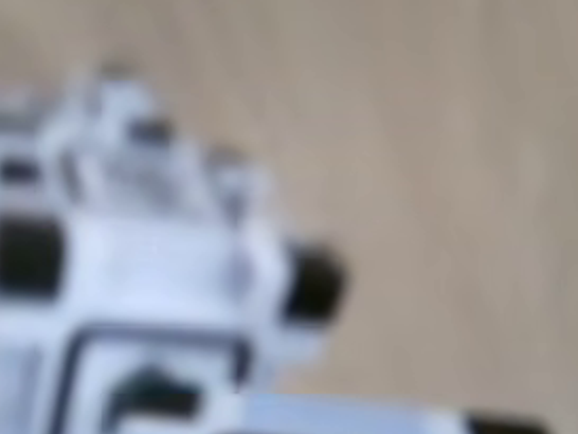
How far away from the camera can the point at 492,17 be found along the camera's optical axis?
0.572 feet

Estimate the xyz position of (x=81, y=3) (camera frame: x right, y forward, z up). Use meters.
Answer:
(-0.058, 0.145, 0.060)

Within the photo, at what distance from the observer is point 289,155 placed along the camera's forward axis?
17.0cm

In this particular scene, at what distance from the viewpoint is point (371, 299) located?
0.620ft

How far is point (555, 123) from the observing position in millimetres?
188

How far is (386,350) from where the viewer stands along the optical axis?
195 mm

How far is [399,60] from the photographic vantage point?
6.74 inches

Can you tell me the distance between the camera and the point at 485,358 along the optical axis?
0.674 feet

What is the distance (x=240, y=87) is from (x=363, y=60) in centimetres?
3.6

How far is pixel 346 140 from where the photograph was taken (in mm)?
173

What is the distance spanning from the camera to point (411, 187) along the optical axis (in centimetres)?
18.2

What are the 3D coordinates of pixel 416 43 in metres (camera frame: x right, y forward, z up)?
(0.033, 0.171, 0.048)

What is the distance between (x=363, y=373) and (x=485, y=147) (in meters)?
0.084

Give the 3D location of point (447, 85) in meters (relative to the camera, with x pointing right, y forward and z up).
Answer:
(0.044, 0.176, 0.037)

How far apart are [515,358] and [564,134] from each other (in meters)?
0.078
